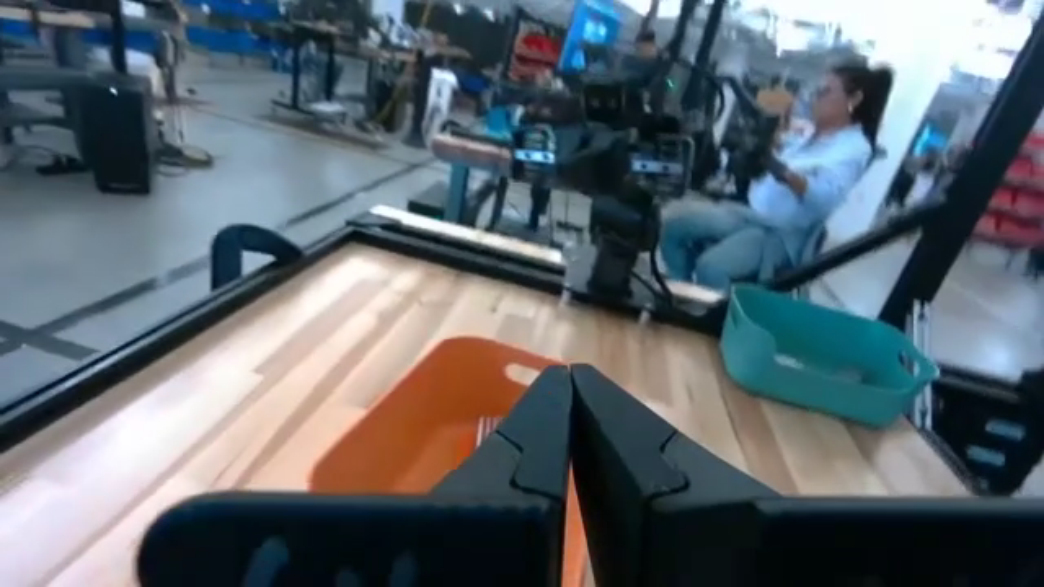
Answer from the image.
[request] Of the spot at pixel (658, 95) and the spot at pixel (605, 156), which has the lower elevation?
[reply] spot at pixel (605, 156)
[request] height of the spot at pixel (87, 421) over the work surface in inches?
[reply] 0.0
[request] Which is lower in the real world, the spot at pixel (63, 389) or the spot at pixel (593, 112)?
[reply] spot at pixel (63, 389)
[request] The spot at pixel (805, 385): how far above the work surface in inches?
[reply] 1.3
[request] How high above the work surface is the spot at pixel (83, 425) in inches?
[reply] 0.0
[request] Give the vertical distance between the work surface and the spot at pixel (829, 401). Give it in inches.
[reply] 0.8
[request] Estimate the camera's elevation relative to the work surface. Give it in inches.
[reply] 11.2
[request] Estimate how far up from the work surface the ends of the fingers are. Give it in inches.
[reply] 8.8
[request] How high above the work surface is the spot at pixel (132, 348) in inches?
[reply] 0.7
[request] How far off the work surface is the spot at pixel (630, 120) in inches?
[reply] 9.5
